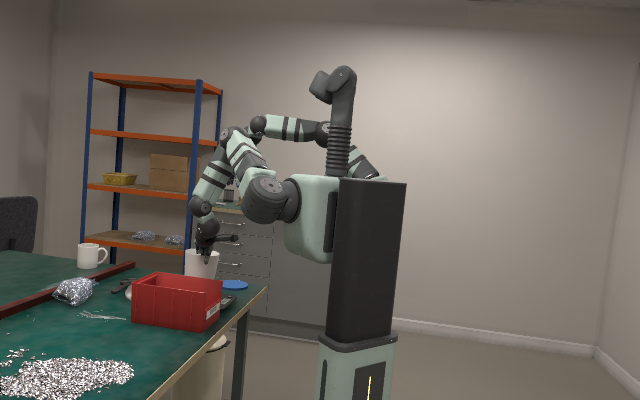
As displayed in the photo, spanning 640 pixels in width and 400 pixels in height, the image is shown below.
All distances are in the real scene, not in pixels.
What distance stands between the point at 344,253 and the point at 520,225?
9.295ft

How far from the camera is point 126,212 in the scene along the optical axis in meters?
4.022

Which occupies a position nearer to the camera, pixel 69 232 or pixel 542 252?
pixel 542 252

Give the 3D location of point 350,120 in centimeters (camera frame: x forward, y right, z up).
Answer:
(127.1, 8.4, 21.9)

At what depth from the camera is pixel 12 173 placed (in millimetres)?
3743

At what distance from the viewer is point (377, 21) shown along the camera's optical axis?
3594 millimetres

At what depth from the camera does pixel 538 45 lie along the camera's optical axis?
11.256ft

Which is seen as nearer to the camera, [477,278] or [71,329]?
[71,329]

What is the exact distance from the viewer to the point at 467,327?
3.644 m

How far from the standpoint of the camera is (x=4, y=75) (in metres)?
3.567

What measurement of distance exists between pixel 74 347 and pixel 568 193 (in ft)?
11.182

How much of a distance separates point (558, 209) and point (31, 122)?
4.305 m

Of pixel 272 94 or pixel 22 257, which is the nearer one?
pixel 22 257

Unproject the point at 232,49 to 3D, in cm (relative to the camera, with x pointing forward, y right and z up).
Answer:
(378.2, -71.7, 123.3)

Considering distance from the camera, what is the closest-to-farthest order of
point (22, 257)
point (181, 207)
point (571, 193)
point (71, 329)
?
point (71, 329) → point (22, 257) → point (571, 193) → point (181, 207)

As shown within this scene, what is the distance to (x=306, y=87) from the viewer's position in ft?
12.178

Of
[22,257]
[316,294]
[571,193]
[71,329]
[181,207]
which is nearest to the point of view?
[71,329]

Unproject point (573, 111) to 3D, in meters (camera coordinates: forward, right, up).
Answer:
(3.425, 1.880, 0.656)

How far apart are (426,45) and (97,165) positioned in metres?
2.941

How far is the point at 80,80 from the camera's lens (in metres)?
4.003

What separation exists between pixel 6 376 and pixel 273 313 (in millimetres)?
2328

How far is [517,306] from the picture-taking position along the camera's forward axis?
11.745 ft

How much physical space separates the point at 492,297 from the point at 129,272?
9.038 feet
